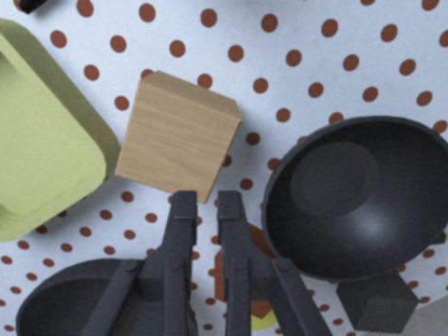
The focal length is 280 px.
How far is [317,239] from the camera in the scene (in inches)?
9.10

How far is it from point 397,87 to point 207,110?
14.2cm

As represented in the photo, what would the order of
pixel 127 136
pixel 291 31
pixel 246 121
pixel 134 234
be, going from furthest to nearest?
pixel 134 234, pixel 246 121, pixel 291 31, pixel 127 136

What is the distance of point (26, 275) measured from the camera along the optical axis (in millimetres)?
261

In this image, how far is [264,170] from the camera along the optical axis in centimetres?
22.2

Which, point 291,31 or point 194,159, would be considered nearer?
point 194,159

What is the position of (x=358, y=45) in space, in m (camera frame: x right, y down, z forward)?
(0.087, -0.080, 0.187)

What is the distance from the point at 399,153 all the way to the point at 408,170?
15 mm

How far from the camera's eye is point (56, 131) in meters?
0.20

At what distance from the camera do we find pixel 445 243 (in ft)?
0.85

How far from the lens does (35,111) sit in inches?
7.61

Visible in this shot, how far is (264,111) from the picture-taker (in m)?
0.20

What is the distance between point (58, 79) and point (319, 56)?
0.17 metres

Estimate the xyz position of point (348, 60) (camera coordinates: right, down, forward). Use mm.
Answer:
(83, -72, 190)

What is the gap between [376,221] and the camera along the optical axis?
0.746 feet

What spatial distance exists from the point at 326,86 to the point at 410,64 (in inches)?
2.21

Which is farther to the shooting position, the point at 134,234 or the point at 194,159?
the point at 134,234
